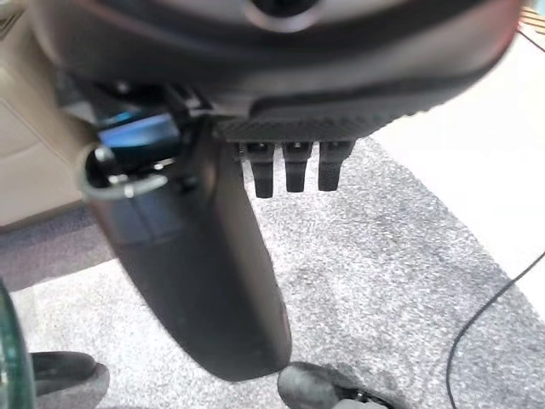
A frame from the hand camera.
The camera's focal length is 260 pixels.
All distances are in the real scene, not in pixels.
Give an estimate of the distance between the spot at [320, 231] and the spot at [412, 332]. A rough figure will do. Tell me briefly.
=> My estimate is 21 centimeters.
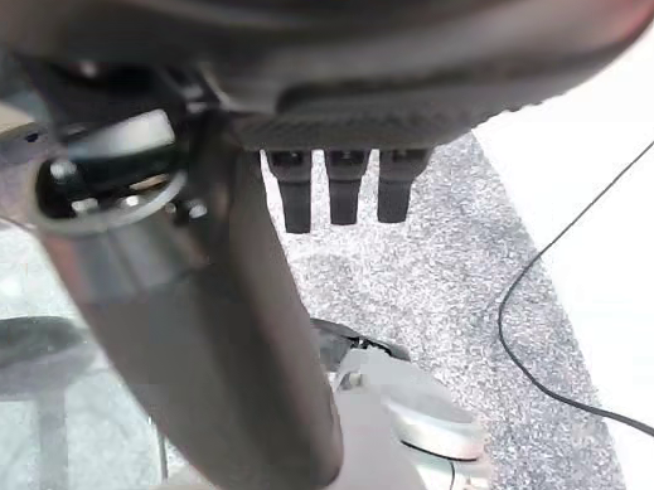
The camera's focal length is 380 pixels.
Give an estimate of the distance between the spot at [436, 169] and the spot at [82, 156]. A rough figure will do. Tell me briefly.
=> My estimate is 59 centimeters.
